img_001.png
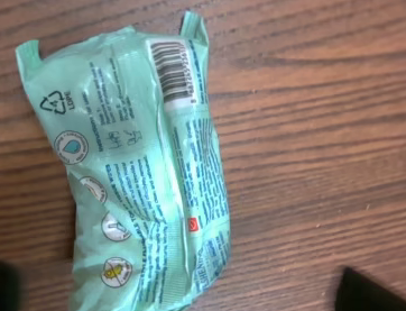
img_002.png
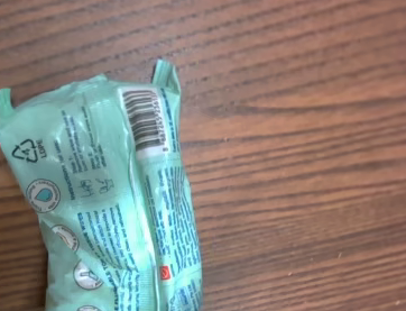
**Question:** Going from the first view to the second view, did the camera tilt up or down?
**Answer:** up

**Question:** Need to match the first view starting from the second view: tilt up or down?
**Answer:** down

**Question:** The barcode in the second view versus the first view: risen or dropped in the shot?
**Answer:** dropped

